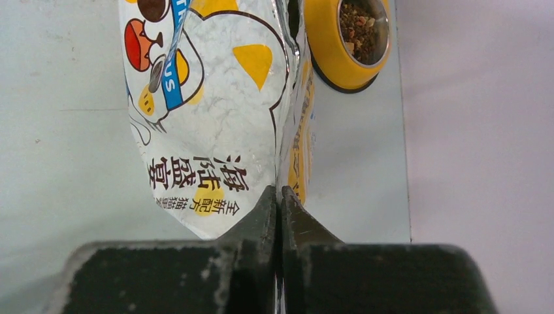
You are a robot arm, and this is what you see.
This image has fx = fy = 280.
Seen from the camera, the point at (146, 63) lies further off than the point at (231, 125) by about 0.04 meters.
As far as I can tell, the point at (267, 204) is 0.11 meters from the camera.
Relative to the camera, the point at (134, 110) sits at a depth of 0.21 meters.
Looking through the camera, the point at (153, 89) is about 0.18 meters away.
